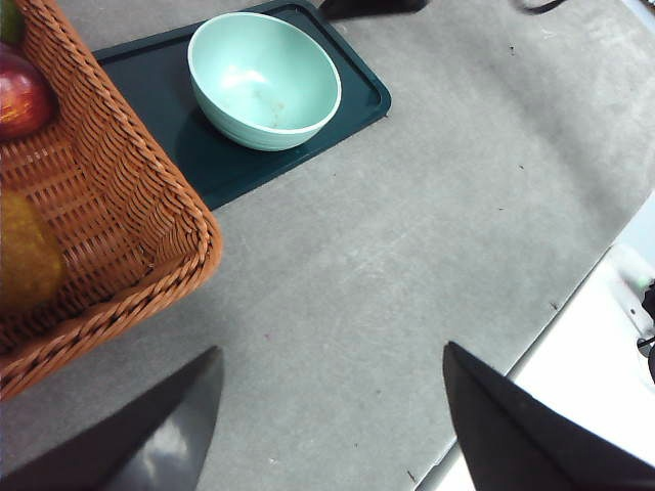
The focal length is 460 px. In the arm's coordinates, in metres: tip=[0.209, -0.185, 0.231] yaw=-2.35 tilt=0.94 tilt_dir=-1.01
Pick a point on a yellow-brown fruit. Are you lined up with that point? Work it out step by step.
Yellow-brown fruit: pixel (24, 257)
Spot straight below the gripper: (238, 457)
Gap right in the image ≈ -0.132 m
Gap up in the image ≈ 0.086 m
Image right, in the arm's axes = (cos(yaw), sin(yaw)) = (cos(-2.35), sin(-2.35)) = (-0.703, -0.711)
Image up, in the arm's axes = (-sin(yaw), cos(yaw)) = (0.711, -0.703)
Move = gap right * image right + gap up * image up = -0.132 * (-0.703, -0.711) + 0.086 * (0.711, -0.703) = (0.154, 0.033) m
Goal = tip + move = (0.209, -0.185) + (0.154, 0.033) = (0.363, -0.152) m
Distance to move = sqrt(0.154^2 + 0.033^2) = 0.157 m
Lined up (within 0.02 m)? 0.157 >= 0.02, so no
